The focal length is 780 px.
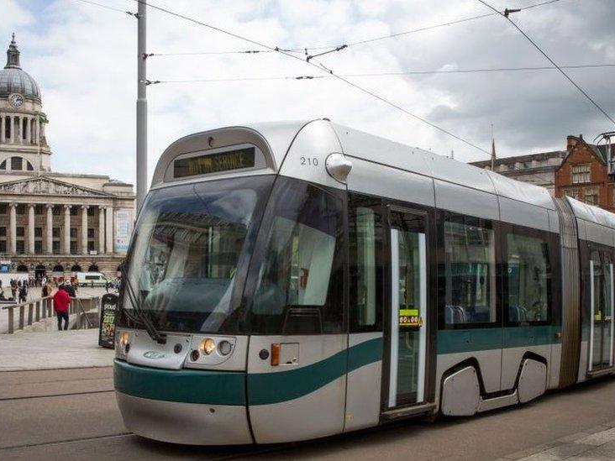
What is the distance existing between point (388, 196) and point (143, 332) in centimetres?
293

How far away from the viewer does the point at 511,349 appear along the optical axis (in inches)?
409

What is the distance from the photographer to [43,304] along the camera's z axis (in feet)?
91.1

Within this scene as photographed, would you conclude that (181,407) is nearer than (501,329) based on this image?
Yes

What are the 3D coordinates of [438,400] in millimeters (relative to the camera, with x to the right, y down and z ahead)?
(1483, 1915, 8822)

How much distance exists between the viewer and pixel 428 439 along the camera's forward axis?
27.8 ft

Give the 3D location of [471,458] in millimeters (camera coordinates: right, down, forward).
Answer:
(1603, 2230, 7631)

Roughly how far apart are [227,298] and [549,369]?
6.50m

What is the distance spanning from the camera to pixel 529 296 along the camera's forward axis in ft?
36.1

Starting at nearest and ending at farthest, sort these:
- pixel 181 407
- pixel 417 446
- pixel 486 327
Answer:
pixel 181 407 < pixel 417 446 < pixel 486 327

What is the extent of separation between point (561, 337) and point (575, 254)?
1529mm

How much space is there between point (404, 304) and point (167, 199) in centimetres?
269

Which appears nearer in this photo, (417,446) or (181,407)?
(181,407)

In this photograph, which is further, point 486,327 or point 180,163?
point 486,327

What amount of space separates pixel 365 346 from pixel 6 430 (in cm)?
403

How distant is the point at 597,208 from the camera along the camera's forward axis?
15.0m

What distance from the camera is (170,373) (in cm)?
686

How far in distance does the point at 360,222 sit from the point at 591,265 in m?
6.87

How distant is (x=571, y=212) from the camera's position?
12927mm

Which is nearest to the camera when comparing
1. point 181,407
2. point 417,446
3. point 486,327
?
point 181,407

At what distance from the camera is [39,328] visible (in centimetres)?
2629

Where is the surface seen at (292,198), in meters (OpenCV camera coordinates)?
(-0.14, -0.29, 7.21)

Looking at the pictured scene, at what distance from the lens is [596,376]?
13255 millimetres
